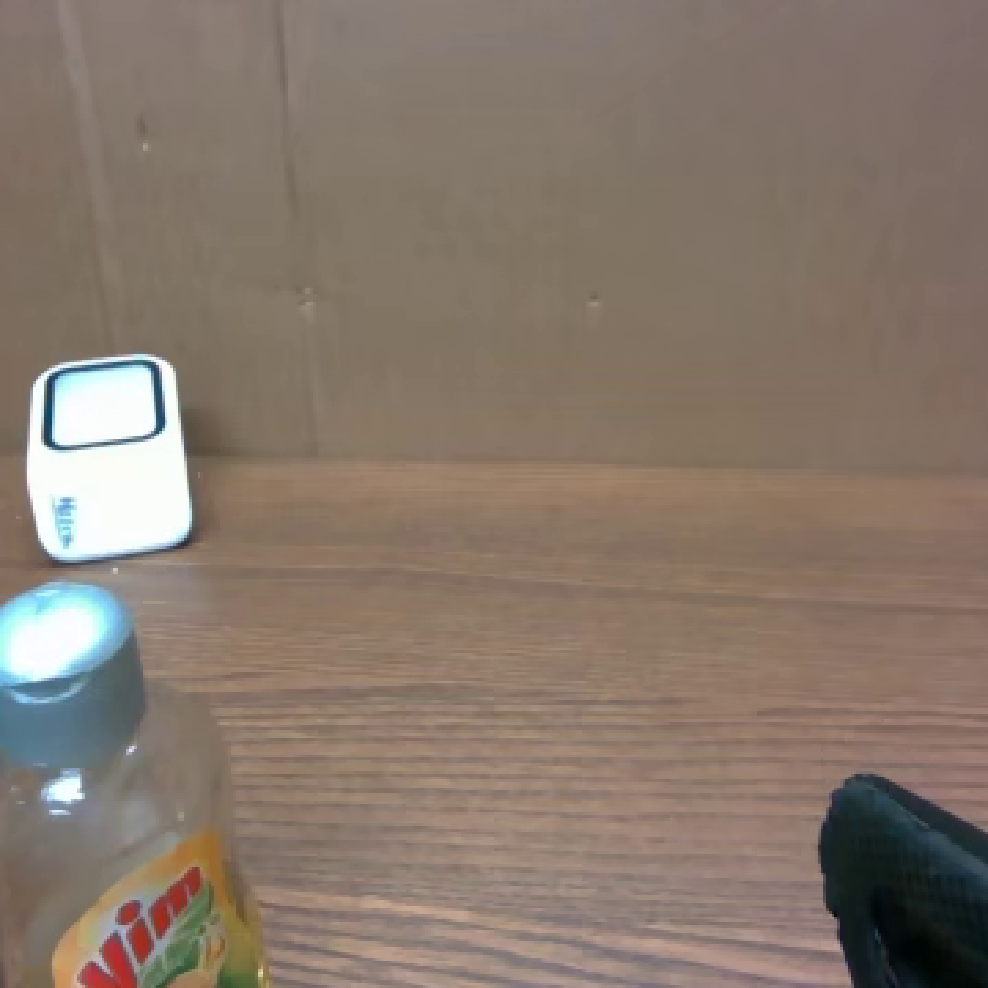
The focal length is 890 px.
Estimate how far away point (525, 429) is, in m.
0.62
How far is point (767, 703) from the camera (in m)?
0.39
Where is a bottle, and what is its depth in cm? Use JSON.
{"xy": [111, 901], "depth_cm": 17.8}
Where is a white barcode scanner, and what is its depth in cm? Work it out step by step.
Pixel: (111, 492)
Opposite edges: (29, 467), (181, 448)
Span in pixels = sqrt((181 - 29)^2 + (467 - 448)^2) = 153 px
True span: about 8.6 cm
Depth = focal length * true span / span in pixels = 890 * 8.6 / 153 = 50.0 cm
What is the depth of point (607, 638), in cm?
43.5
